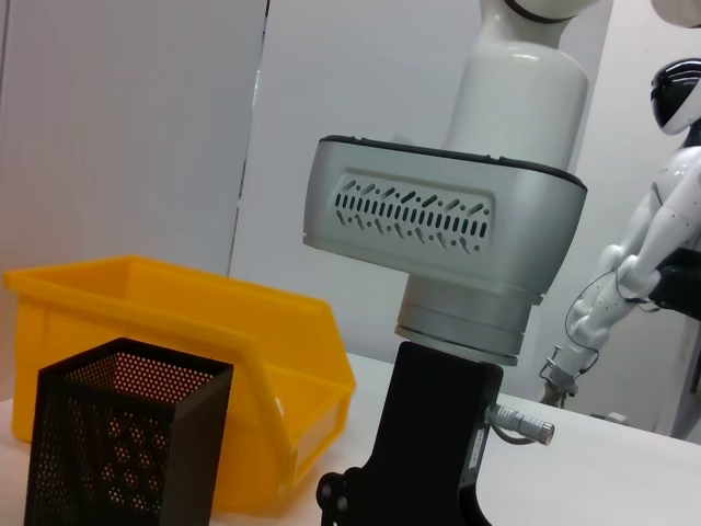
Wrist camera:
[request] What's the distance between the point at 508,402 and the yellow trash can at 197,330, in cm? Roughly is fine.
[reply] That's roughly 45 cm.
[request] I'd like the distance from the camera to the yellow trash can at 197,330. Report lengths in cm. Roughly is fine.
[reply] The depth is 40 cm.
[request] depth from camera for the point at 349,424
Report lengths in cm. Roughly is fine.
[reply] It's roughly 61 cm from the lens.
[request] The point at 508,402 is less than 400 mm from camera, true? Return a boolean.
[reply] False
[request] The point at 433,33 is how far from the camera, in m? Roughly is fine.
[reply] I'd say 0.80 m.
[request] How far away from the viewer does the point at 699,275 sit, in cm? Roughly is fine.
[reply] About 189 cm from the camera.
